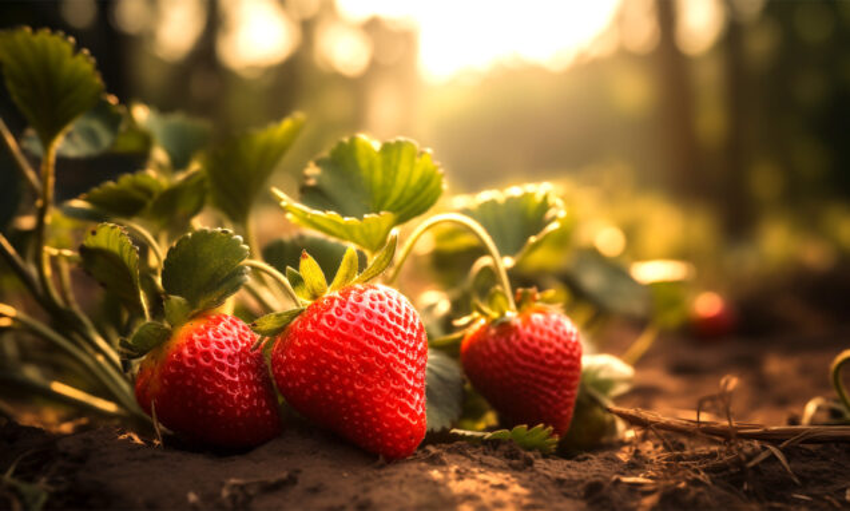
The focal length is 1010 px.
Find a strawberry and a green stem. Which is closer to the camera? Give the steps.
Strawberry: pixel (353, 356), depth: about 21.4 cm
Green stem: pixel (44, 224), depth: about 25.0 cm
Compare the depths: 21.4 < 25.0
Closer to the camera: strawberry
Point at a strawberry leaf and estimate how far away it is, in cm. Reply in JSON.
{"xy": [366, 190], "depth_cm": 25.5}
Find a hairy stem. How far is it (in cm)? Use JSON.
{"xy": [473, 230], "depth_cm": 24.2}
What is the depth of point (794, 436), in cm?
24.2
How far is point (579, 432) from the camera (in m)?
0.270
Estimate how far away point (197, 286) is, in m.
0.224
